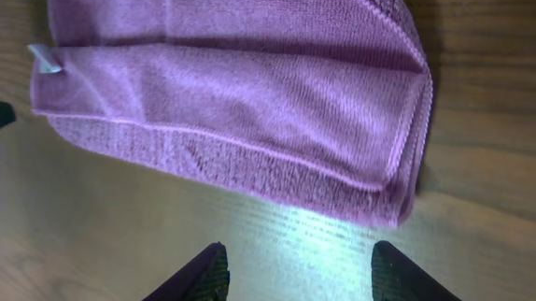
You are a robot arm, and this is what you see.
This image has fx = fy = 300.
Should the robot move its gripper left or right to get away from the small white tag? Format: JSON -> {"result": "right"}
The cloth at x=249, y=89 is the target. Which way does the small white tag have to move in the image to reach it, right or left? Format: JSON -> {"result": "right"}
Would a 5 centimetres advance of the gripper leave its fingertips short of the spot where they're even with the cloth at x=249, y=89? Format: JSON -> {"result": true}
